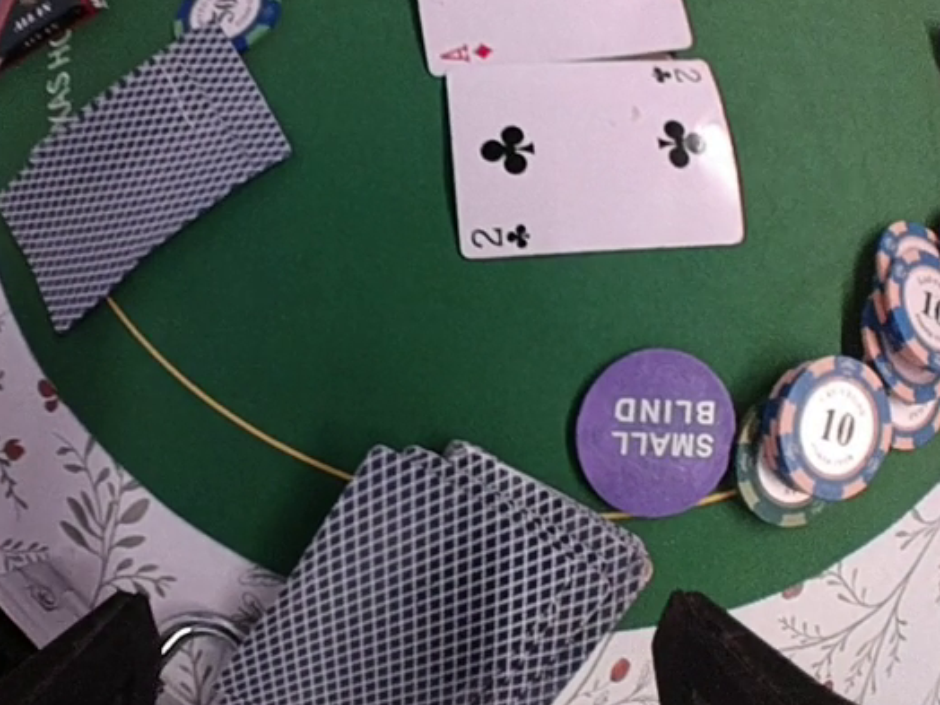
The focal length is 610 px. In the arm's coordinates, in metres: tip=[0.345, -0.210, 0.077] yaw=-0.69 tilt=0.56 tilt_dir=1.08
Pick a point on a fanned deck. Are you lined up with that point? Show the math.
Fanned deck: pixel (445, 601)
Going straight down, the gripper lands at: (433, 560)
Gap right in the image ≈ 0.003 m
Gap up in the image ≈ -0.012 m
Image right, in the arm's axes = (cos(yaw), sin(yaw)) = (cos(-0.69), sin(-0.69)) = (0.771, -0.637)
Image up, in the arm's axes = (-sin(yaw), cos(yaw)) = (0.637, 0.771)
Move = gap right · image right + gap up · image up = 0.003 · (0.771, -0.637) + (-0.012) · (0.637, 0.771) = (-0.005, -0.011) m
Goal = tip + move = (0.345, -0.210) + (-0.005, -0.011) = (0.340, -0.221) m
Distance to move = √((-0.005)² + (-0.011)²) = 0.012 m
Lined up (within 0.02 m)? 0.012 < 0.02, so yes
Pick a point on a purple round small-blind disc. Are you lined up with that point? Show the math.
Purple round small-blind disc: pixel (655, 418)
Going straight down, the gripper lands at: (433, 560)
Gap right in the image ≈ 0.059 m
Gap up in the image ≈ 0.032 m
Image right, in the arm's axes = (cos(yaw), sin(yaw)) = (cos(-0.69), sin(-0.69)) = (0.771, -0.637)
Image up, in the arm's axes = (-sin(yaw), cos(yaw)) = (0.637, 0.771)
Move = gap right · image right + gap up · image up = 0.059 · (0.771, -0.637) + 0.032 · (0.637, 0.771) = (0.066, -0.013) m
Goal = tip + move = (0.345, -0.210) + (0.066, -0.013) = (0.411, -0.223) m
Distance to move = √(0.066² + (-0.013)²) = 0.067 m
Lined up (within 0.02 m)? 0.067 ≥ 0.02, so no
